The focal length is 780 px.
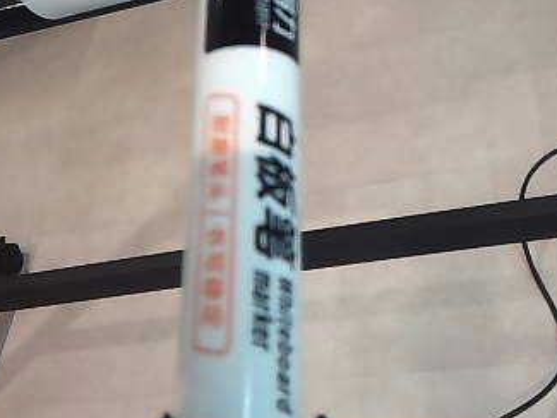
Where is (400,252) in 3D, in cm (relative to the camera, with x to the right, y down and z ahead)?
(11.4, 4.1, 73.1)

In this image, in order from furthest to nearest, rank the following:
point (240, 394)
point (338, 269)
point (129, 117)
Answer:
point (129, 117), point (338, 269), point (240, 394)

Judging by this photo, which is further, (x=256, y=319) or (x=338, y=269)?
(x=338, y=269)

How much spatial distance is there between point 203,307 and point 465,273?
100.1 centimetres

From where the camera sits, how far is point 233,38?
10.1 centimetres

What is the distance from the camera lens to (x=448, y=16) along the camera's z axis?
1.344 metres

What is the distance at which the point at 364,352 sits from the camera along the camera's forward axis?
1051 mm

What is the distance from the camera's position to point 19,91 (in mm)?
1722

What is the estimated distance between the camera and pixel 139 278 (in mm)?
814

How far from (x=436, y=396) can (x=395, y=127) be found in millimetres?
450

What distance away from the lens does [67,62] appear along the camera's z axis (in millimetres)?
1721

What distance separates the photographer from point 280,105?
0.100 m

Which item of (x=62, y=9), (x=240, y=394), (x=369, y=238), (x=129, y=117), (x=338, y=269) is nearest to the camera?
(x=240, y=394)

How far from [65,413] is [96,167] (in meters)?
0.474

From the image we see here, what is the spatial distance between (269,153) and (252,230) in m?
0.010

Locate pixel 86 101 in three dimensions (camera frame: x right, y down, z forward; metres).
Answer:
(-0.393, -0.221, 1.609)

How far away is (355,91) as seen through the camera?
1329 millimetres

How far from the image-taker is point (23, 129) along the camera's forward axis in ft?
5.371

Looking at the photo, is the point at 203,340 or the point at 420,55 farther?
the point at 420,55

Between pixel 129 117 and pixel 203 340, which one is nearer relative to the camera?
pixel 203 340

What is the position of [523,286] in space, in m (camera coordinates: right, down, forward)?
(0.318, 0.101, 1.011)

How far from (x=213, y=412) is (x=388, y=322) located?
3.261ft
